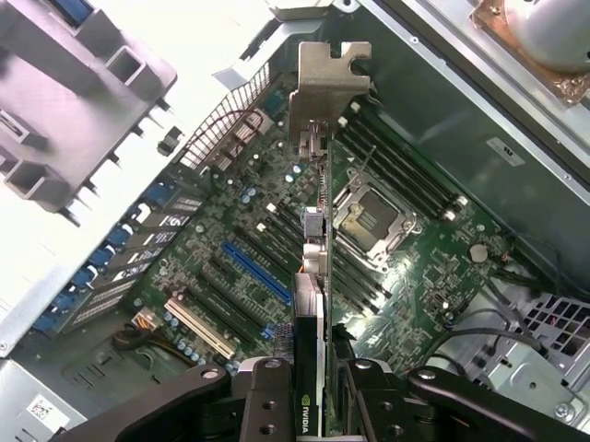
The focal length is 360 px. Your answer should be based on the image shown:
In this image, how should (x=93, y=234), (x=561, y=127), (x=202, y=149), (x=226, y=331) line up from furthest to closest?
1. (x=561, y=127)
2. (x=226, y=331)
3. (x=202, y=149)
4. (x=93, y=234)

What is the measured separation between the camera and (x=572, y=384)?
1.025ft

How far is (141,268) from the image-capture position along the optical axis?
35.2 centimetres

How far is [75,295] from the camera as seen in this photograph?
0.262 metres

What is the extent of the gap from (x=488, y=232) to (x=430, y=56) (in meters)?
0.227

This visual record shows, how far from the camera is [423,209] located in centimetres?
38.4

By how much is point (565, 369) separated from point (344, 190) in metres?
0.256

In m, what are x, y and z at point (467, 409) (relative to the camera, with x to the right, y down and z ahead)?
(0.045, 0.048, 0.093)

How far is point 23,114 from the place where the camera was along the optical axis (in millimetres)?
386

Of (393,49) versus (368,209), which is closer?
(393,49)

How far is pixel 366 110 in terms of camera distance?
37.7 centimetres

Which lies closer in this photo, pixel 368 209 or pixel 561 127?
pixel 368 209

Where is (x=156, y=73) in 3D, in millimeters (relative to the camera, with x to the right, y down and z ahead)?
(-149, -165, 390)

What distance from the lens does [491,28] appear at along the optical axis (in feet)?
1.332

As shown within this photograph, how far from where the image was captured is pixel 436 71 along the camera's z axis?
0.238 m

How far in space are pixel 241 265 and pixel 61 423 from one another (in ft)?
0.631

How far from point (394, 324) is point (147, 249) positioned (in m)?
0.259

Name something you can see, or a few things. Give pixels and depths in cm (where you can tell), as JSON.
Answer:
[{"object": "gpu", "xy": [315, 231]}, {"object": "processor socket", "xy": [373, 216], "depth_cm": 38.2}, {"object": "motherboard", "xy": [277, 239], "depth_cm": 37.3}]
